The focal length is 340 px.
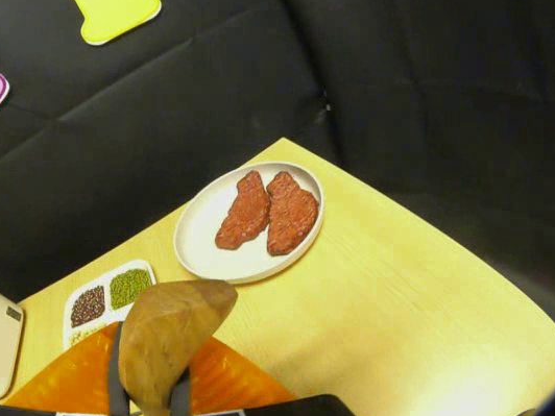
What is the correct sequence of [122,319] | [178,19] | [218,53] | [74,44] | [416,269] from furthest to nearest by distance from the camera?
[218,53]
[178,19]
[74,44]
[122,319]
[416,269]

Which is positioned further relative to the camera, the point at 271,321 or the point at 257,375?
the point at 271,321

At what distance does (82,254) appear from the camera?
587 millimetres

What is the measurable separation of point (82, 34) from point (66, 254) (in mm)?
490

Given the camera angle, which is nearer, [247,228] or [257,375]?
[257,375]

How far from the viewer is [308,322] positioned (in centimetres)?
31.6

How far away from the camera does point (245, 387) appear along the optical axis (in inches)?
3.59

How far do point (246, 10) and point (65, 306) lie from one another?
716mm

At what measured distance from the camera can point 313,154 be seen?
20.29 inches

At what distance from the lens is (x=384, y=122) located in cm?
75.8

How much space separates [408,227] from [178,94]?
1.563ft

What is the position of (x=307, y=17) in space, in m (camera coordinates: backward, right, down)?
(-0.628, 0.107, -0.456)

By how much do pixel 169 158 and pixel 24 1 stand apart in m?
0.442

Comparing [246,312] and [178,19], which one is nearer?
[246,312]

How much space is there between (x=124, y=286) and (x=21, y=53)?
463mm

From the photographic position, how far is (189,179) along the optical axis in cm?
66.2

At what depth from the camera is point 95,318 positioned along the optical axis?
37.5cm

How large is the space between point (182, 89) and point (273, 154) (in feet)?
0.744

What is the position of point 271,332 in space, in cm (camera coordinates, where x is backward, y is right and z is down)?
(-31.9, 0.4, 14.0)

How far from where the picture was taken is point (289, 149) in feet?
1.809

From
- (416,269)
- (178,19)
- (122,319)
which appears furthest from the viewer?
(178,19)

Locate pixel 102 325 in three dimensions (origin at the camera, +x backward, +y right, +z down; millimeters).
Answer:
(-363, -207, 180)

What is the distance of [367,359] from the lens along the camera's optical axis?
26.6 cm
